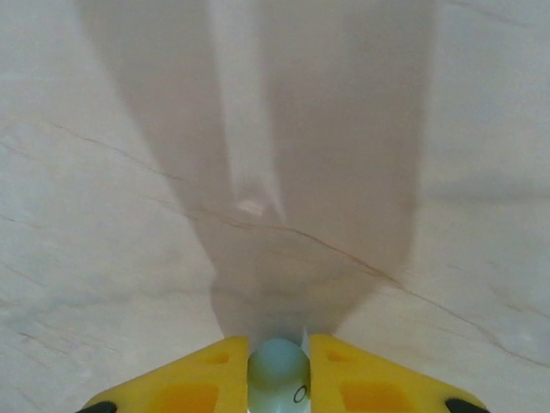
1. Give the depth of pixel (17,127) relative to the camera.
10.0 centimeters
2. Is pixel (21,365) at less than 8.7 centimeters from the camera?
no
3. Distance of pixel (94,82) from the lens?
8.9 centimeters
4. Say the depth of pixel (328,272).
8.8 centimeters
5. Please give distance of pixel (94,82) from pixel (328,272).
6.7 centimeters
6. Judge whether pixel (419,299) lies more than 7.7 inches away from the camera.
no
